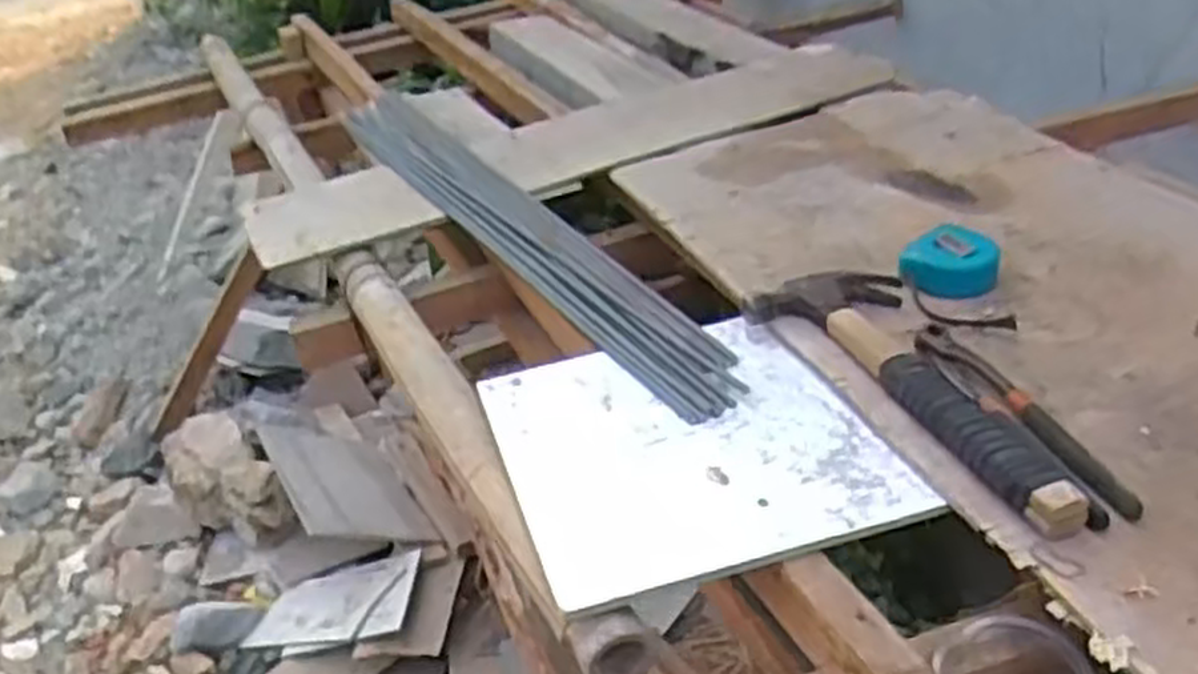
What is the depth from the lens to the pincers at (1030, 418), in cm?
71.5
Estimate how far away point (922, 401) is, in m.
0.747
